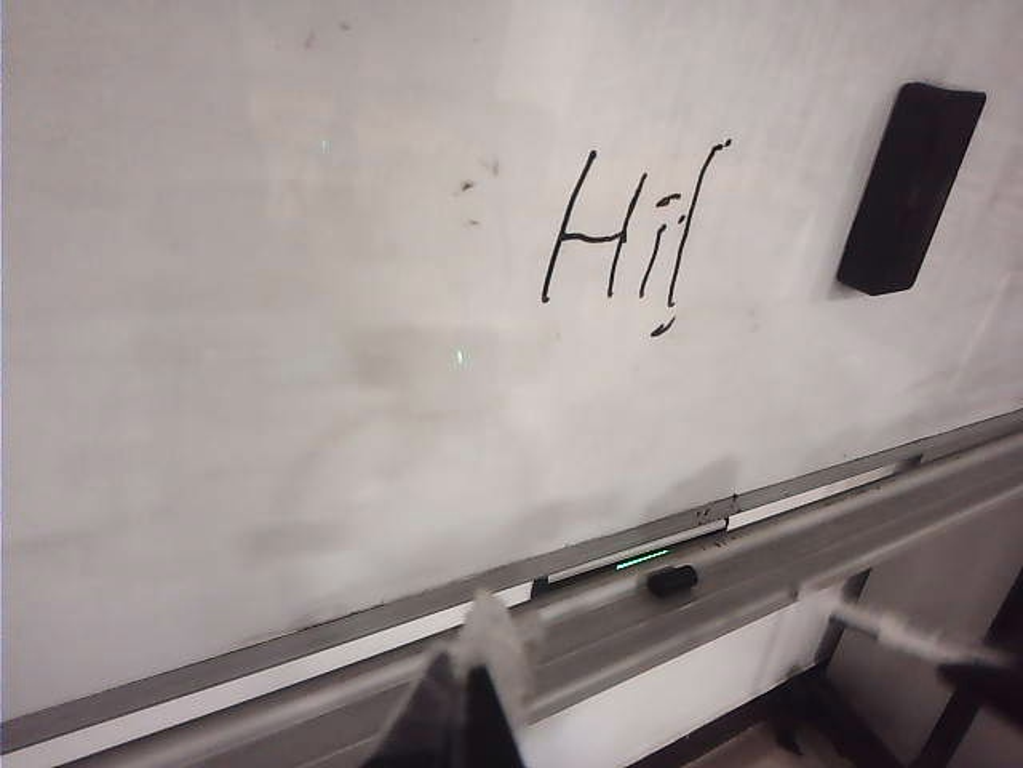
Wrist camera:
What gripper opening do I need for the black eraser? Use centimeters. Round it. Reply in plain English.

About 5cm.

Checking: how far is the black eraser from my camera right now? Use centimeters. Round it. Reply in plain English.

44cm.

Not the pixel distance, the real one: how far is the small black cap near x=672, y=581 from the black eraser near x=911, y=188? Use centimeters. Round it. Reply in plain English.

Roughly 29cm.

